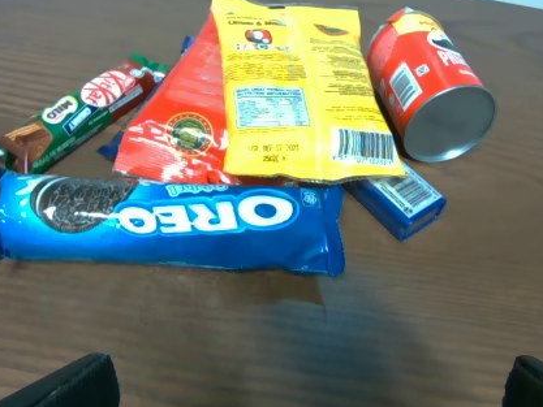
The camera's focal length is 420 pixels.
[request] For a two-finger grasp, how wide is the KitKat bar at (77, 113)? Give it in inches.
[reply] Roughly 1.2 inches.
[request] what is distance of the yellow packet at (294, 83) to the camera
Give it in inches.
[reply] Roughly 10.3 inches.
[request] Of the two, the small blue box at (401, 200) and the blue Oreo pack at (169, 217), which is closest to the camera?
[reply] The blue Oreo pack.
